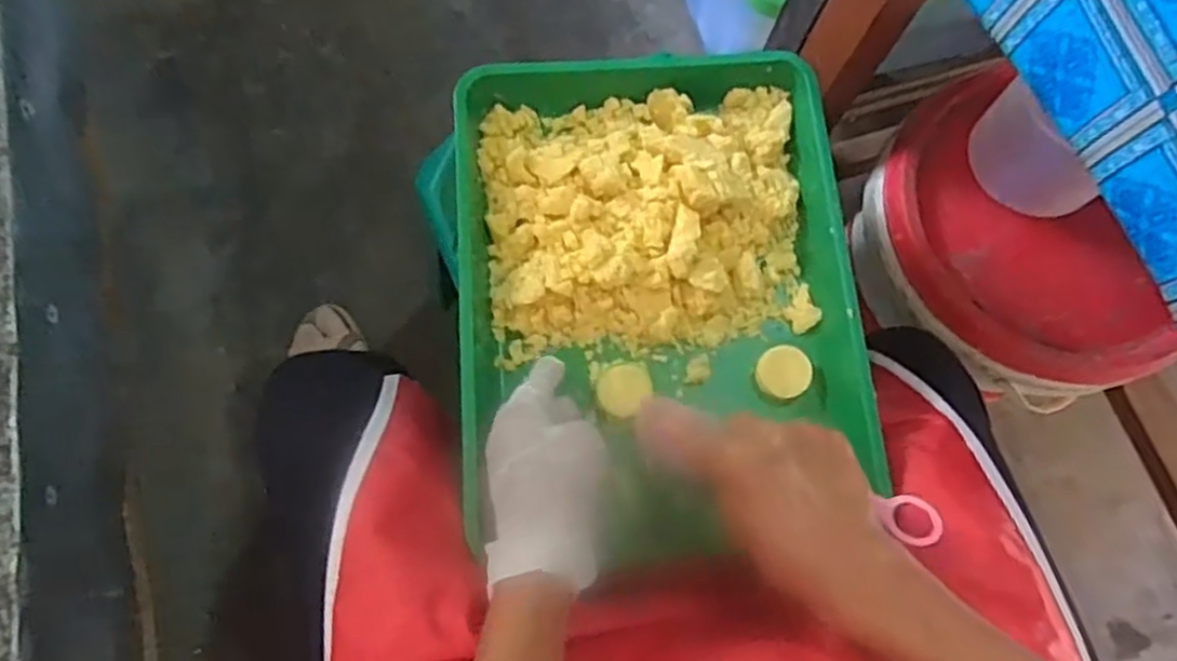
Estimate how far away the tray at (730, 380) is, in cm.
55.3
